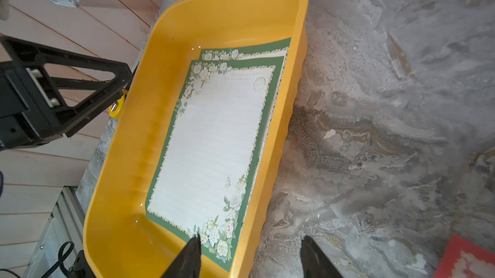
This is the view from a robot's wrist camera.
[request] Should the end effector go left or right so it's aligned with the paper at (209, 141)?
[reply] I'm going with left.
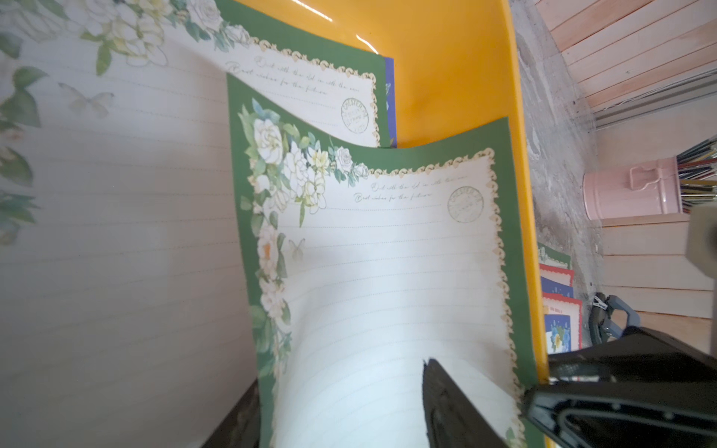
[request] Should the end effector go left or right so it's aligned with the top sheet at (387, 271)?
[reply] I'm going with right.
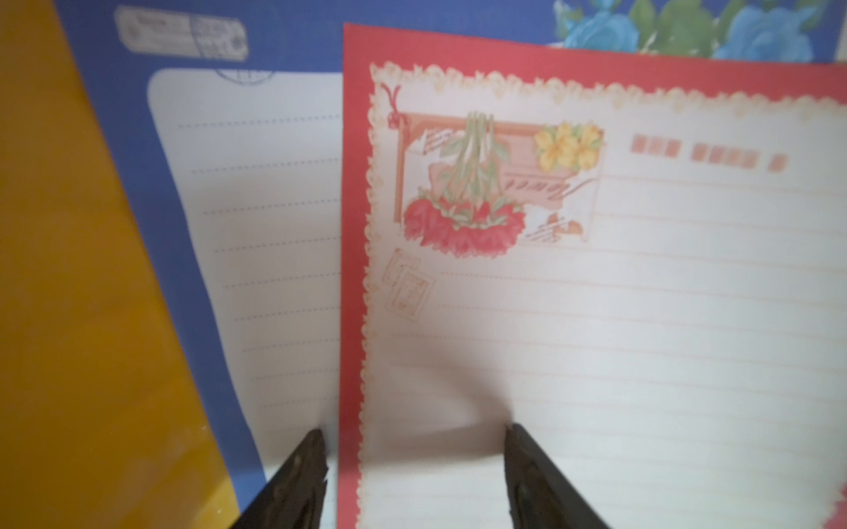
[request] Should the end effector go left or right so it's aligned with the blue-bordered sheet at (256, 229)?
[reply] I'm going with left.
